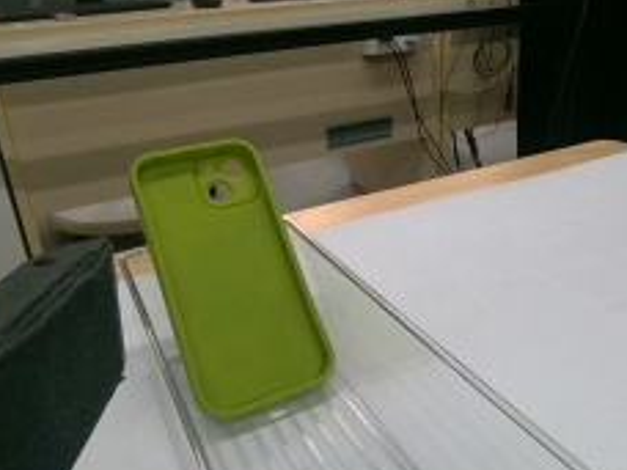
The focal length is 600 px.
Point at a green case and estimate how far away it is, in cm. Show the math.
Position in the image: (243, 314)
Opposite edges: (188, 147), (273, 402)
Size in the image = sqrt((273 - 188)**2 + (402 - 147)**2) = 269 px
True size ~ 15.3 cm
Distance = focal length * true size / size in the image = 600 * 15.3 / 269 = 34.1 cm
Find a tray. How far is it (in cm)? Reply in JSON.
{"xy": [391, 465], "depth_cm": 27.2}
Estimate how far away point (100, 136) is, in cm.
140.9
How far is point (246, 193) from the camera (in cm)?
35.3
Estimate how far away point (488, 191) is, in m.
0.58
